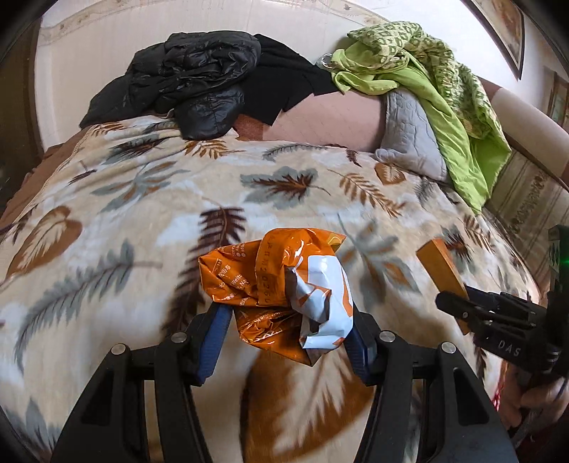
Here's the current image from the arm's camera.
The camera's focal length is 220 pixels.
> Which is farther from the spot the photo was taken from, the spot at pixel (386, 175) or the black puffer jacket at pixel (192, 82)?
spot at pixel (386, 175)
> Which is farther from the spot the photo was taken from, the blanket at pixel (149, 199) or the grey quilted cushion at pixel (412, 135)?
grey quilted cushion
> Which is farther from the spot the photo was taken from, the pink pillow at pixel (334, 120) or the flat black garment at pixel (284, 85)?
pink pillow
> Which is farther from the spot the photo was taken from, the spot at pixel (302, 140) or the spot at pixel (339, 372)?
spot at pixel (302, 140)
> Which is farther from the spot the photo was taken from, the spot at pixel (181, 321) or the spot at pixel (115, 196)?
spot at pixel (115, 196)
